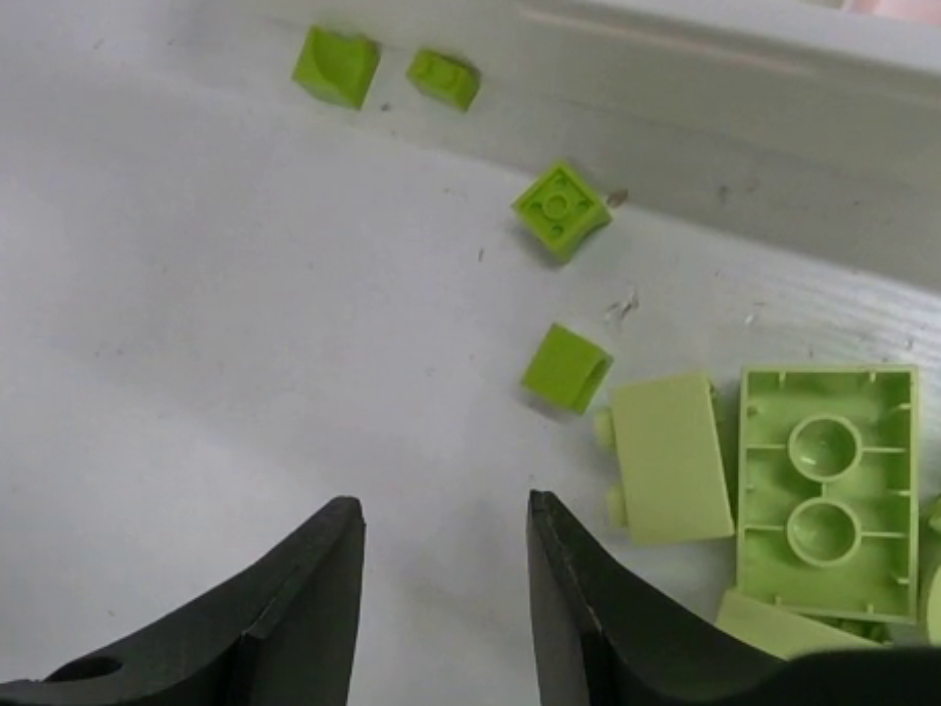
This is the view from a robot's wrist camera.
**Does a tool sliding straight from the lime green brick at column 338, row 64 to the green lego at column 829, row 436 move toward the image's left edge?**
No

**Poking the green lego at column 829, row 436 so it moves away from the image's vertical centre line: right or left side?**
Left

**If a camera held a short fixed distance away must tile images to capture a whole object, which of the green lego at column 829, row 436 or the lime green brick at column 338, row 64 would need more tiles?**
The green lego

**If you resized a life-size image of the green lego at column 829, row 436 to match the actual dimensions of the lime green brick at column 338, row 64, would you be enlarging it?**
No

